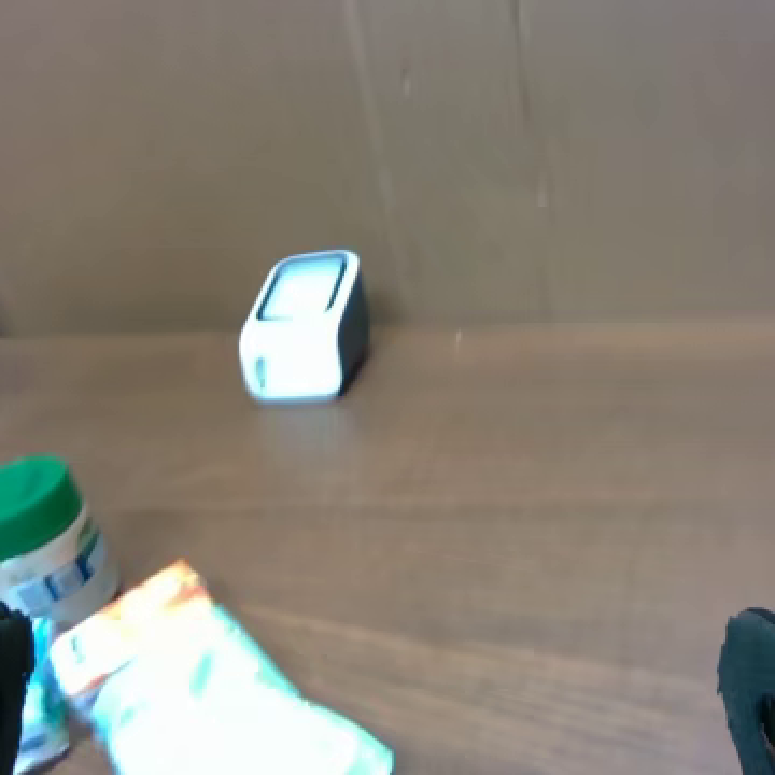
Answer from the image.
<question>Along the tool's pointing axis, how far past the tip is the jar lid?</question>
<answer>22.0 cm more.</answer>
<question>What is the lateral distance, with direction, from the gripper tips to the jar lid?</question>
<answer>That's 19.0 cm to the left.</answer>
